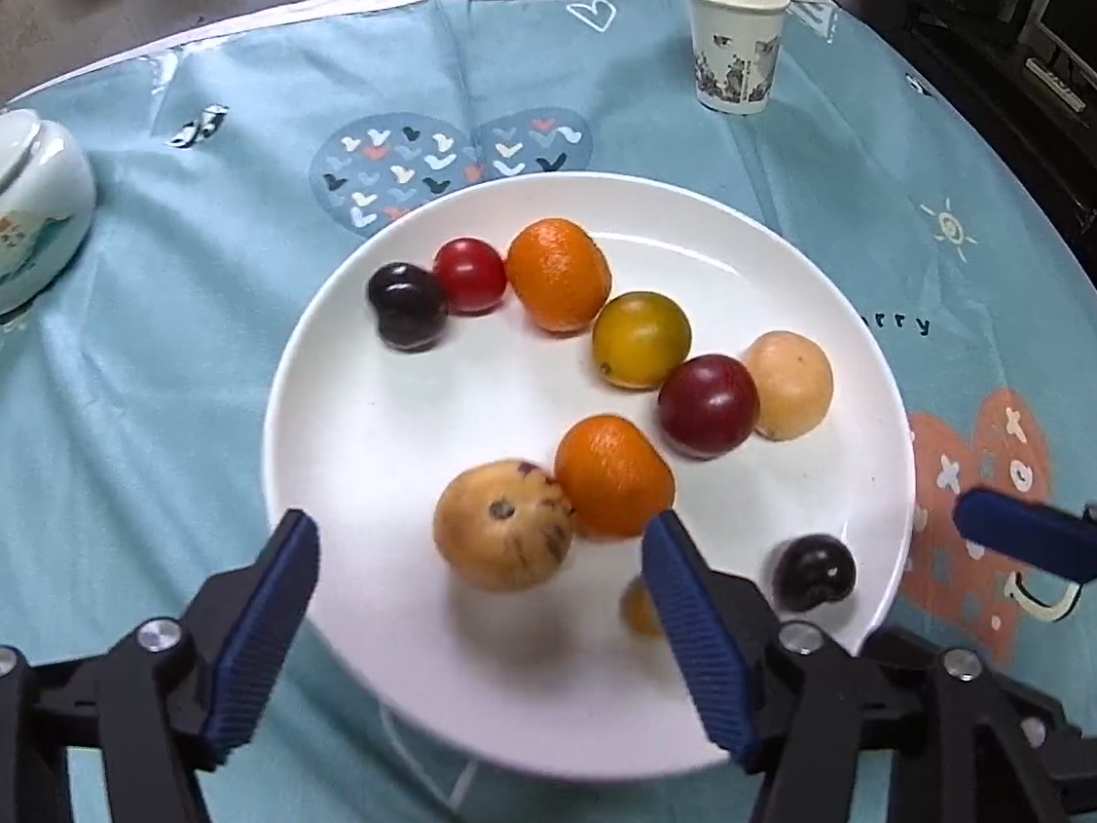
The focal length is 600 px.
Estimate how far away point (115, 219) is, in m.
0.318
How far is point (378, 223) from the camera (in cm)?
30.7
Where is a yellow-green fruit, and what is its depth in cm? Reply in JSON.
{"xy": [642, 336], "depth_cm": 22.1}
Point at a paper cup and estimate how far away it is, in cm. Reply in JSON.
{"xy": [734, 15], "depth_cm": 29.7}
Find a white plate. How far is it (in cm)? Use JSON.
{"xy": [539, 683], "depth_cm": 18.1}
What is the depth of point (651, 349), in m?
0.220
